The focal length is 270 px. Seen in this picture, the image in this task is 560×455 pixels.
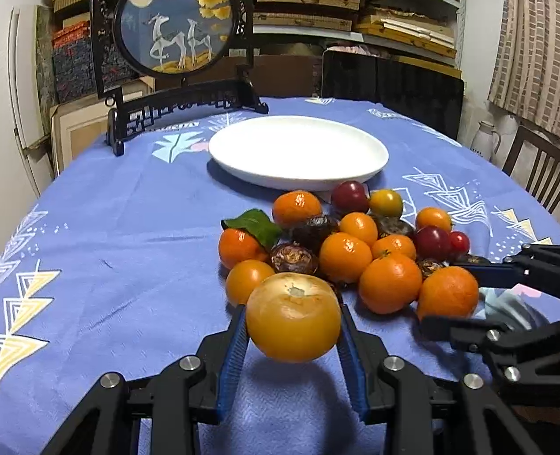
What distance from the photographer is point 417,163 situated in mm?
431

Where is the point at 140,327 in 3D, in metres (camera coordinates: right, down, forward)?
(-0.100, 0.069, 0.165)

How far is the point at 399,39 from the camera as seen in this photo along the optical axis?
1.168 metres

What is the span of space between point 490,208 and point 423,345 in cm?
29.5

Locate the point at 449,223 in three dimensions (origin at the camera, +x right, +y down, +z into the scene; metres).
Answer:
(0.171, -0.007, 0.236)

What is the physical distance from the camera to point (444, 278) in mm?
146

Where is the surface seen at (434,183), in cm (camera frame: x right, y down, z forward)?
(23.6, -7.1, 36.7)

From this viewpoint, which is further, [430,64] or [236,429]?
[430,64]

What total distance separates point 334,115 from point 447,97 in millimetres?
1282

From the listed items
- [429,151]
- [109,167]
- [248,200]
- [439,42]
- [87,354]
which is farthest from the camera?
[439,42]

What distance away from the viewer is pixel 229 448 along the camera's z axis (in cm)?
10.1

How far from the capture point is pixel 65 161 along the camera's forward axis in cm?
113.1

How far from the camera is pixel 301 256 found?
202 mm

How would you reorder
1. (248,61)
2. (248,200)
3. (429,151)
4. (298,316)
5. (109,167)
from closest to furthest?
(298,316) < (248,200) < (109,167) < (429,151) < (248,61)

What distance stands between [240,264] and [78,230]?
22.2 centimetres

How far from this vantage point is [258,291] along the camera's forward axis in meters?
0.112

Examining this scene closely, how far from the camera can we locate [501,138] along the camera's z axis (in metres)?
1.171

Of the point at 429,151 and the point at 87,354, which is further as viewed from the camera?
the point at 429,151

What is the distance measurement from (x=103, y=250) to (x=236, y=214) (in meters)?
0.145

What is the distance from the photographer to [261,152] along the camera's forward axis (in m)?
0.410

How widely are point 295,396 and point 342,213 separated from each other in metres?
0.186

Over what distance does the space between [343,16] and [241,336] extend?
1655mm
